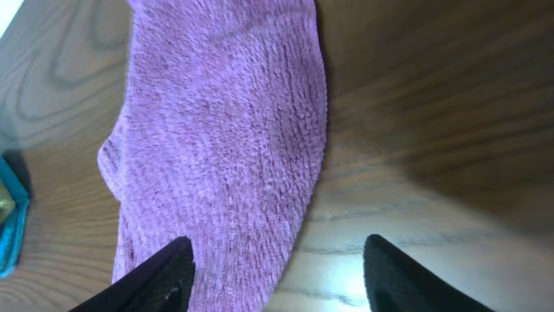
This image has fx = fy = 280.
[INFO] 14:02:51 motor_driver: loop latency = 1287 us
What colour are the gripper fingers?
Black.
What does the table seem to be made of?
The table seems to be made of wood.
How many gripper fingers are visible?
Two gripper fingers are visible.
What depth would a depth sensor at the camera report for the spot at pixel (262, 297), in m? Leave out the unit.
0.163
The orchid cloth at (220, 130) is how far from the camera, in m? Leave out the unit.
0.164
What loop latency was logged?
1287 us.
